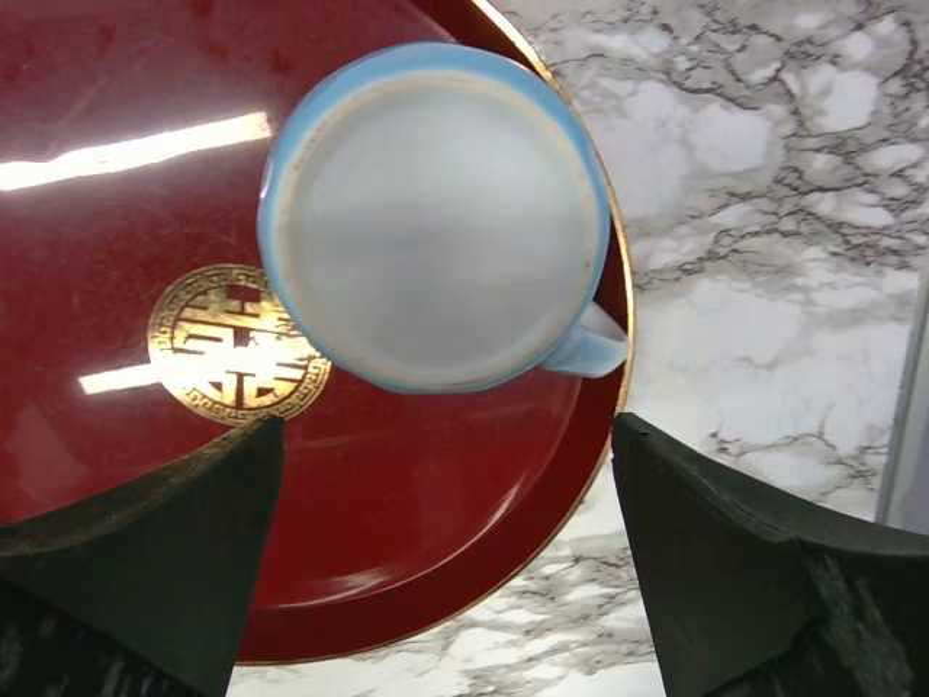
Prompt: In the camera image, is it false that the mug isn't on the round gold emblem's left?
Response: No.

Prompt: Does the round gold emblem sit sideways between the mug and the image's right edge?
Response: No.

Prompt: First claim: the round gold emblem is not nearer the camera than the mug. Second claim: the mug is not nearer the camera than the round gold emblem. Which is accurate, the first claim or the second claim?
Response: The first claim.

